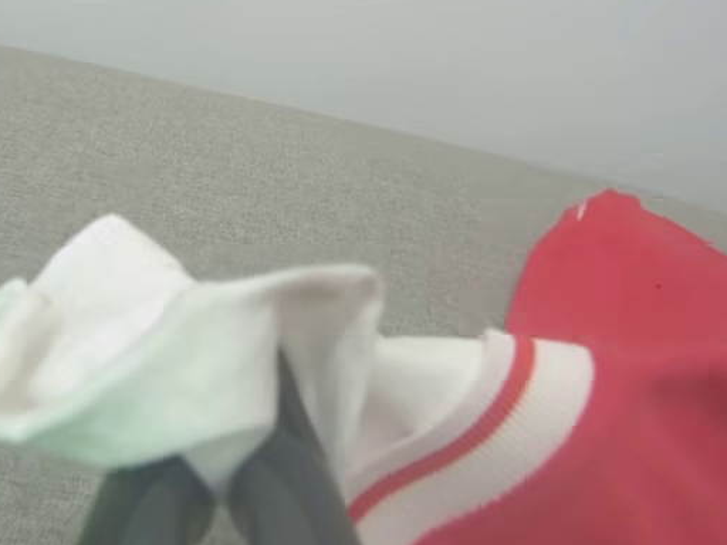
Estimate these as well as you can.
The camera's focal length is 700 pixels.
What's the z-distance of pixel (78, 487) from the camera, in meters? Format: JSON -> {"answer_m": 0.191}
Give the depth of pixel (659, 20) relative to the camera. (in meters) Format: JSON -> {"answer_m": 0.646}
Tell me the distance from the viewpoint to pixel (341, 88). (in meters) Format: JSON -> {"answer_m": 0.667}
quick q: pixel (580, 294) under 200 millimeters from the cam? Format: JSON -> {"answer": false}
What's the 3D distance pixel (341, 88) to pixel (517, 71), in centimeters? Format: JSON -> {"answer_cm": 16.0}
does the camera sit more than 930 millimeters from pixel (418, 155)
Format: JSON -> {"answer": false}
